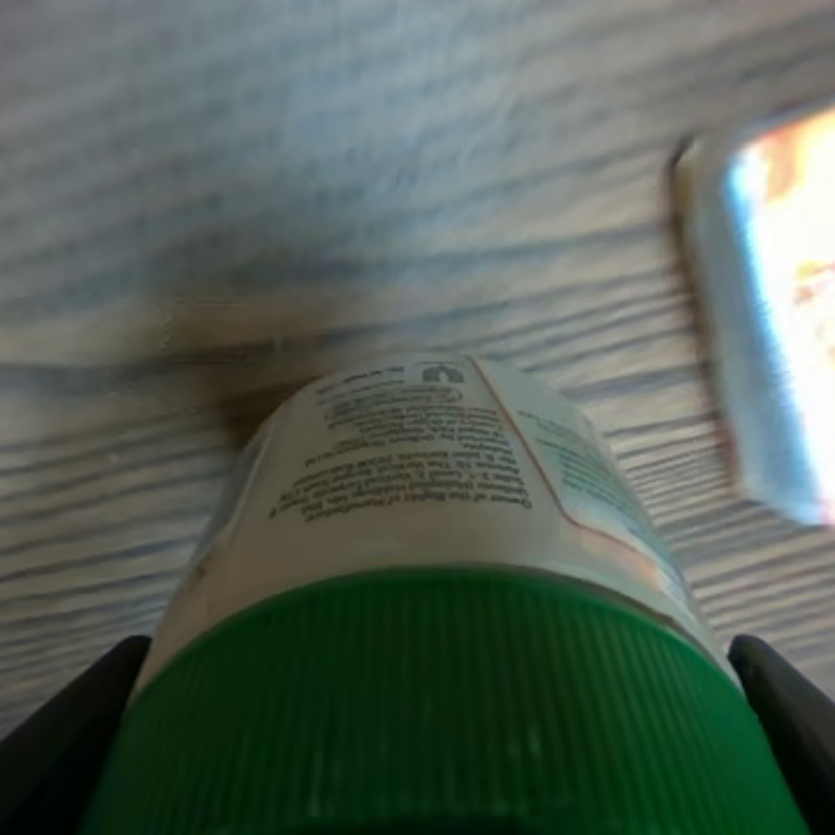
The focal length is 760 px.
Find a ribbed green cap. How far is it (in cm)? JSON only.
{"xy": [460, 699], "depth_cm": 5.5}
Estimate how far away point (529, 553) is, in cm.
6.8
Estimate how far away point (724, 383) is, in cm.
15.8
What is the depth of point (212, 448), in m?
0.148
